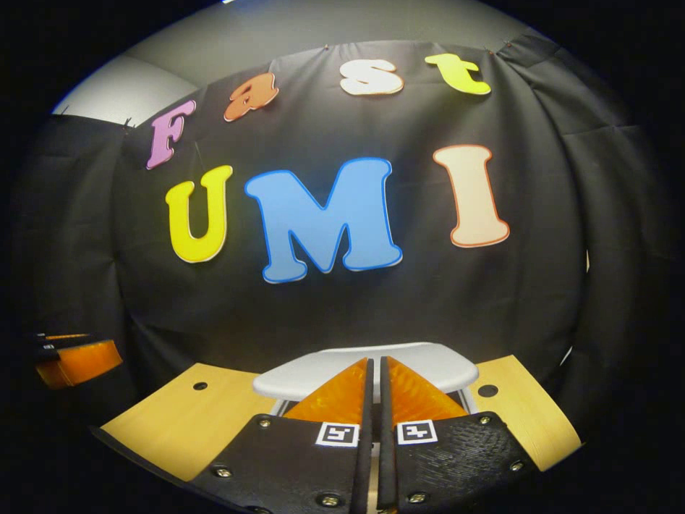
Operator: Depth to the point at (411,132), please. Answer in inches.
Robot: Somewhere near 19.8 inches.
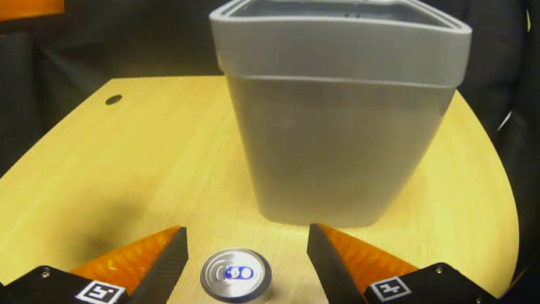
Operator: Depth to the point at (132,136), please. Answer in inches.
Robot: Somewhere near 18.5 inches.
